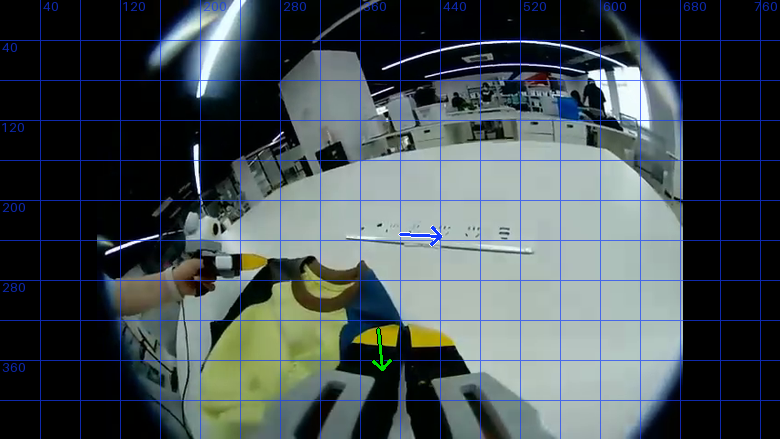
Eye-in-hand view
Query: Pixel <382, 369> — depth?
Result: 6.3 centimeters
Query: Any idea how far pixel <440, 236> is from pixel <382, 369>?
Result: 21.0 centimeters
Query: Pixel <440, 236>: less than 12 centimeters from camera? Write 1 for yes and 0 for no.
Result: 0
